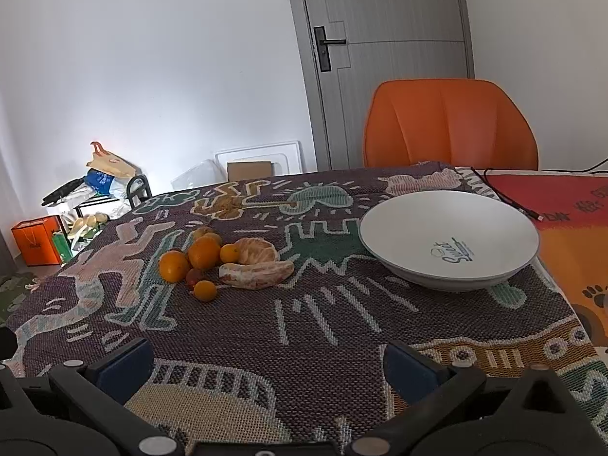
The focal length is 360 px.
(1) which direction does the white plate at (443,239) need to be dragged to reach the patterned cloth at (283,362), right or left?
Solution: left
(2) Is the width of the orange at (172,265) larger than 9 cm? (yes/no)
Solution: no
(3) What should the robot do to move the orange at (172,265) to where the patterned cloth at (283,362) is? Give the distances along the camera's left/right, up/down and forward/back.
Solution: right by 12.7 cm, down by 7.7 cm and back by 13.4 cm
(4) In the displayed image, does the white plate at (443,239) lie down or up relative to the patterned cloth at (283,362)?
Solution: up
